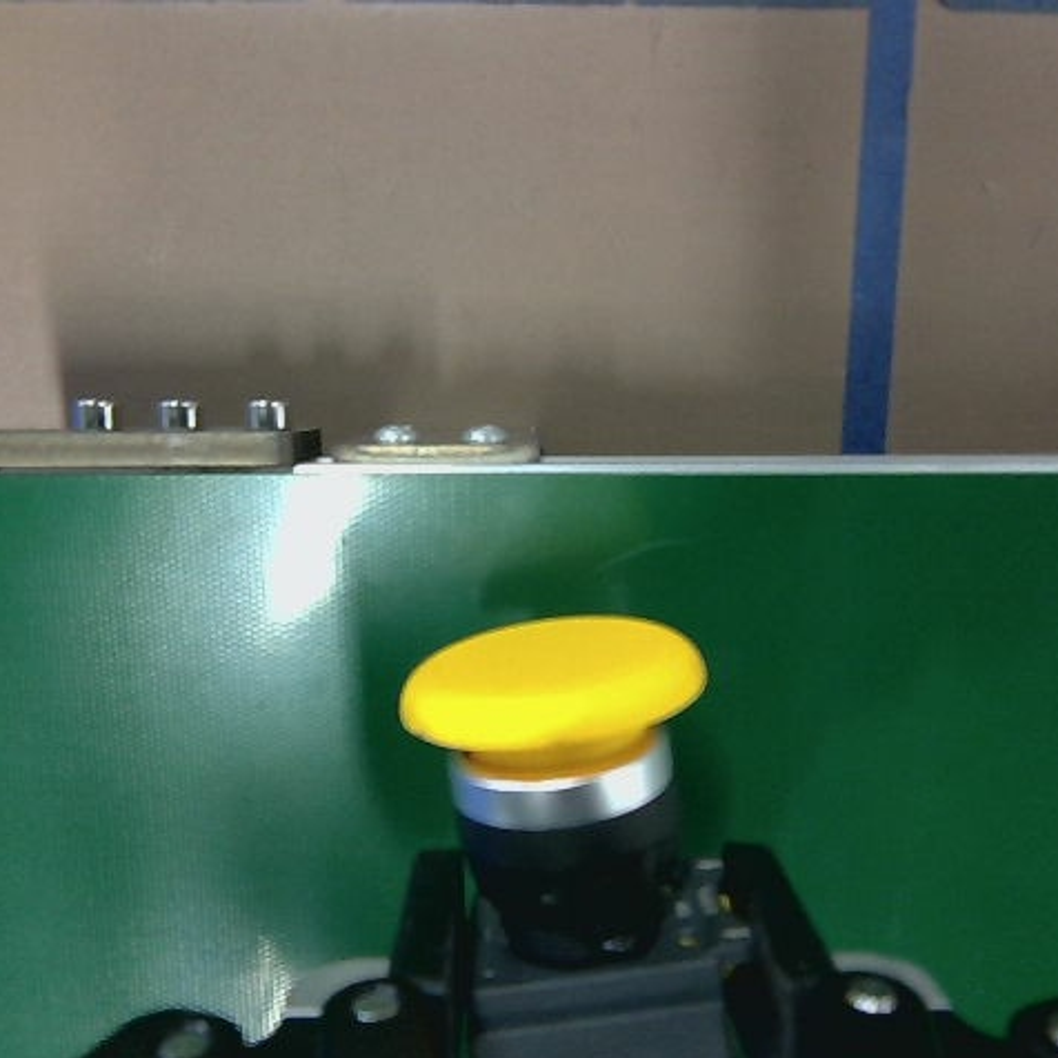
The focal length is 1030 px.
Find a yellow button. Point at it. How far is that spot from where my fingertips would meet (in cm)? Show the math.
Where the fingertips would meet: pixel (608, 907), depth ~ 16.0 cm
Yellow button: pixel (550, 699), depth ~ 13.2 cm
Forward = object depth - fingertip depth = 13.2 - 16.0 = -2.8 cm
Right of the fingertips ~ -1.0 cm
Down from the fingertips ~ -3.7 cm
Straight-line distance = sqrt(forward**2 + right**2 + down**2) = sqrt((-2.8)**2 + (-1.0)**2 + (-3.7)**2) = 4.7 cm
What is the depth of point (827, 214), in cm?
22.5
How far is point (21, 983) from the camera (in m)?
0.18
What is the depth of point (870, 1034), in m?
0.10
